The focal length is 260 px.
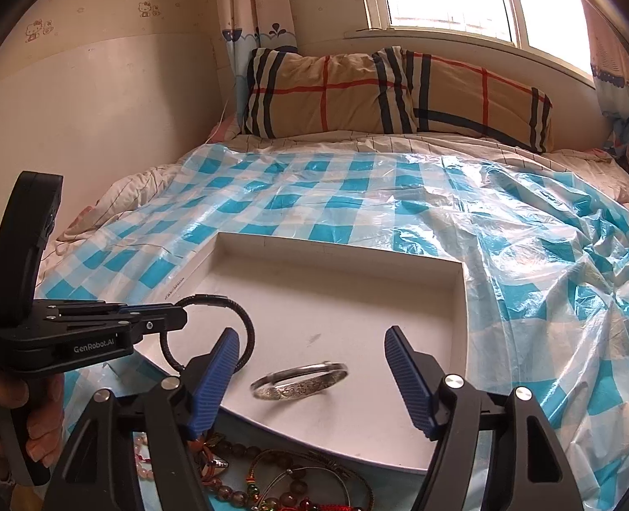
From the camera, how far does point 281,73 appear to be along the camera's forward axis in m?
0.765

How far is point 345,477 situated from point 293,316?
0.153 meters

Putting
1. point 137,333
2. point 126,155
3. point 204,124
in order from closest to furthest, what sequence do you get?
1. point 137,333
2. point 126,155
3. point 204,124

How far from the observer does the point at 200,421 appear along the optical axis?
61 mm

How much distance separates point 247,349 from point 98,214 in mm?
599

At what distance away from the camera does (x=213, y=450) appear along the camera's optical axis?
13.6cm

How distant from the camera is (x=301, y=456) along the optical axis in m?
0.132

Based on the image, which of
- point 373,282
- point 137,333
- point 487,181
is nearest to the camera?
point 137,333

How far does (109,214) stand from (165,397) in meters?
0.682

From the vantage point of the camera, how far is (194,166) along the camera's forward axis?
2.263 ft

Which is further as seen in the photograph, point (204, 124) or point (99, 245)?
point (204, 124)

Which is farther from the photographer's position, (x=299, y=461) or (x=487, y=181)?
(x=487, y=181)

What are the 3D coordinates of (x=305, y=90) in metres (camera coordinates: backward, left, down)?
(-0.766, 0.031, -0.582)

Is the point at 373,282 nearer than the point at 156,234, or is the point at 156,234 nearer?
the point at 373,282

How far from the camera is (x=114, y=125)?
2.003 ft

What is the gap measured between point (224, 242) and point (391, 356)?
0.272 metres

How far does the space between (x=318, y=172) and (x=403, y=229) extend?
0.324m

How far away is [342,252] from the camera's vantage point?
261 mm

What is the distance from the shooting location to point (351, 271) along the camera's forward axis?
0.266 meters

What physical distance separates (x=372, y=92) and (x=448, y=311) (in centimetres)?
77.8

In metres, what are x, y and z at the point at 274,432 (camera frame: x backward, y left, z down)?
(-0.132, 0.025, 0.111)

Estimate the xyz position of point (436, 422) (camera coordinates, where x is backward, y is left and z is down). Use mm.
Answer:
(-57, -36, 49)

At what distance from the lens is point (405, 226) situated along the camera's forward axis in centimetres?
33.9
